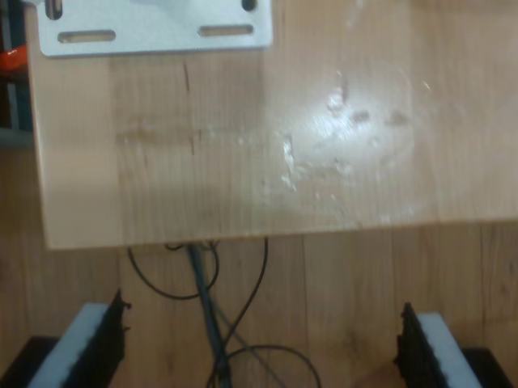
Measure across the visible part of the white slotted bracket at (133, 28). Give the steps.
True size ≈ 12.5 cm
Edge pixels: (38, 28), (272, 28)
Size in the image = 272 - 38 = 234 px
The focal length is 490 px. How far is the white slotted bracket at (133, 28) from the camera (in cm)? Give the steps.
Depth = focal length × true size / size in the image = 490 × 12.5 / 234 = 26.2 cm
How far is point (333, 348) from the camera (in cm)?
116.5
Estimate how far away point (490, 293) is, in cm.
117.6
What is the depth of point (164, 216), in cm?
28.6
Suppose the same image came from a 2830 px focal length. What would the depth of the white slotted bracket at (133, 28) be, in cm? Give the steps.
Depth = focal length × true size / size in the image = 2830 × 12.5 / 234 = 151.2 cm
